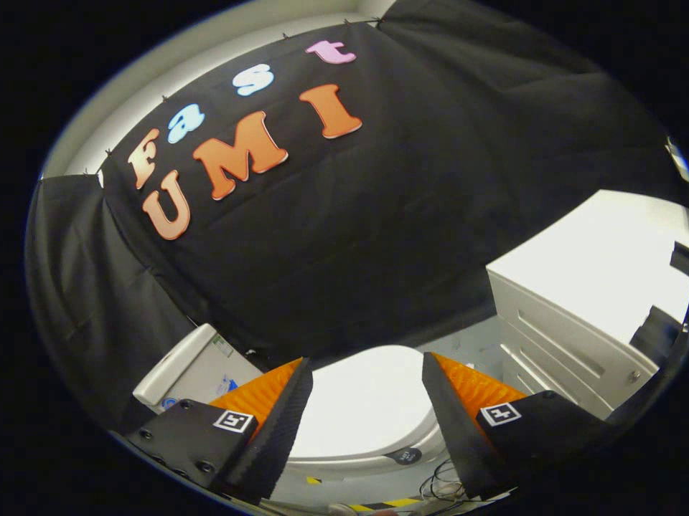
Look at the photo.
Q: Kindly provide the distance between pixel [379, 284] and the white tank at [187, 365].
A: I get 0.864 m.
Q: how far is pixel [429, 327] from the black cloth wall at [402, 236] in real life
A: Best guess: 0.632 m.
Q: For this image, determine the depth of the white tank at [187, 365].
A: Roughly 0.432 m from the viewpoint.
